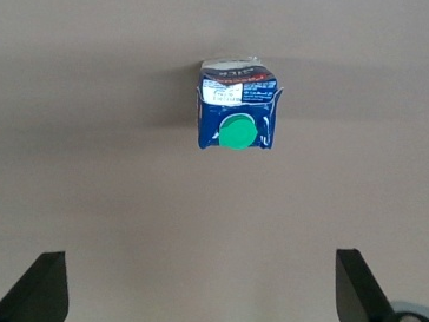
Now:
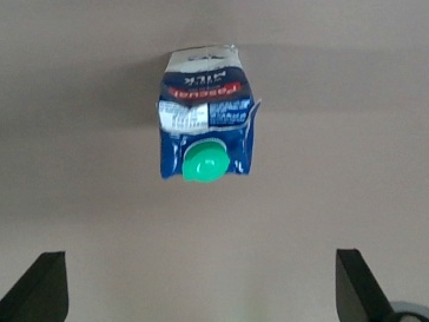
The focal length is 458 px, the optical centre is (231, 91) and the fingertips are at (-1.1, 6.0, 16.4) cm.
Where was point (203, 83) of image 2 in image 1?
[235, 75]
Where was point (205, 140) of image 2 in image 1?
[238, 114]
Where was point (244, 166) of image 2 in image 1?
[267, 142]
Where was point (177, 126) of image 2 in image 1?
[217, 99]
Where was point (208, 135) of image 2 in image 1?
[241, 109]
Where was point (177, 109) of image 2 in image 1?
[217, 85]
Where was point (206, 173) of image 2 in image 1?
[238, 142]
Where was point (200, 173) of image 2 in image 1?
[233, 141]
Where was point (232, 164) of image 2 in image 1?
[258, 138]
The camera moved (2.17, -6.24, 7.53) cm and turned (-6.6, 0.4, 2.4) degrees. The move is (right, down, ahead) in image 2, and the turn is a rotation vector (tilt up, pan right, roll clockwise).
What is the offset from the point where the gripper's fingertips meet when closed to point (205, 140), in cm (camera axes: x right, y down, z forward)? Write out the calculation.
In image 1: (238, 114)
Lens distortion: small
Corrected for the turn = (238, 114) rotated by (6.6, -0.4, -2.4) degrees = (235, 61)
Disparity in y = 61 - 140 = -79 px
Pixels from centre = 61 - 91 = -30 px
Depth = (focal length * move down - pixels from centre * move ahead) / disparity = (458 * (-6.24) - (-30) * 7.53) / (-79) = (-2857.92 - (-225.9)) / (-79) = -2632.02 / (-79) = 33.3 cm
Right of the camera = (x - centre x) * depth / focal length = (205 - 231) * 33.3 / 458 = -1.9 cm
Down from the camera = (y - centre y) * depth / focal length = (140 - 91) * 33.3 / 458 = 3.6 cm
Offset = (right, down, depth) - fingertips = (-1.9, 3.6, 33.3) - (-1.1, 6.0, 16.4) = (-0.8, -2.4, 16.9) cm
Between the fingers? no
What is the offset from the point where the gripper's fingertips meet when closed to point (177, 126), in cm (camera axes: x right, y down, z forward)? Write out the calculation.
In image 1: (217, 99)
Lens distortion: small
Corrected for the turn = (217, 99) rotated by (6.6, -0.4, -2.4) degrees = (213, 47)
Disparity in y = 47 - 126 = -79 px
Pixels from centre = 47 - 91 = -44 px
Depth = (focal length * move down - pixels from centre * move ahead) / disparity = (458 * (-6.24) - (-44) * 7.53) / (-79) = (-2857.92 - (-331.32)) / (-79) = -2526.6 / (-79) = 32.0 cm
Right of the camera = (x - centre x) * depth / focal length = (177 - 231) * 32.0 / 458 = -3.8 cm
Down from the camera = (y - centre y) * depth / focal length = (126 - 91) * 32.0 / 458 = 2.4 cm
Offset = (right, down, depth) - fingertips = (-3.8, 2.4, 32.0) - (-1.1, 6.0, 16.4) = (-2.7, -3.6, 15.6) cm
Between the fingers? no
